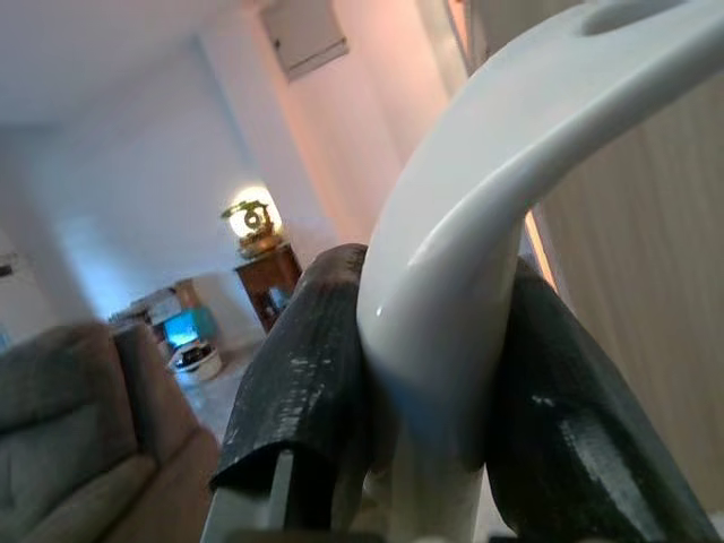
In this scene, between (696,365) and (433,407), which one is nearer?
(433,407)

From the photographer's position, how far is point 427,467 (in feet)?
0.22

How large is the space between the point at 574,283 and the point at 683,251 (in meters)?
0.19

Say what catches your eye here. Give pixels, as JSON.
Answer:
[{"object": "dustpan handle", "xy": [453, 304]}]

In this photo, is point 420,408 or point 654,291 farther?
point 654,291

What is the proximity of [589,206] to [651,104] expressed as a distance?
86.5cm

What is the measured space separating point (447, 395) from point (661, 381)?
3.499 feet

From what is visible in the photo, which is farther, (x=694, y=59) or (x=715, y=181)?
(x=715, y=181)

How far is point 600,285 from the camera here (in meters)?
0.89

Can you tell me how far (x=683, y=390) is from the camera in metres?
0.91

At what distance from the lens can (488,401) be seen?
63 millimetres

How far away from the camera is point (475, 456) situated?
0.222 ft

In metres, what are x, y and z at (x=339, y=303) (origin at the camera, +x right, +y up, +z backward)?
(-0.003, -0.006, -0.070)

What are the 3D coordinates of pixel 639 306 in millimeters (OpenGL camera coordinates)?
(537, -76, -882)

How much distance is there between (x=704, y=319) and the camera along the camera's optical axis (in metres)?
0.86

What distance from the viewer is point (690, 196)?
2.634ft

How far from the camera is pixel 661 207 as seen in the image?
818 mm

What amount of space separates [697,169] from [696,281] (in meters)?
0.21
